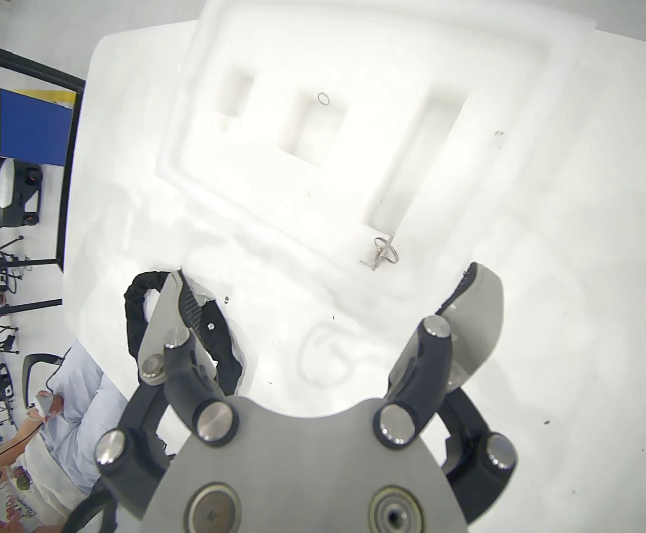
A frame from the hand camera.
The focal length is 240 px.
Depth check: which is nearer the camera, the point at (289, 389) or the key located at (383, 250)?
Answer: The key located at (383, 250).
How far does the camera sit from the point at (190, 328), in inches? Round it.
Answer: 4 inches.
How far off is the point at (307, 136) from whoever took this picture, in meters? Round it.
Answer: 0.20 meters.
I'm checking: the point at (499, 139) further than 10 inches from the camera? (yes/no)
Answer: No.
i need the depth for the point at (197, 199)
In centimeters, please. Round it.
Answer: 24 centimeters.
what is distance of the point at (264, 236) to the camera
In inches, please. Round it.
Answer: 8 inches.
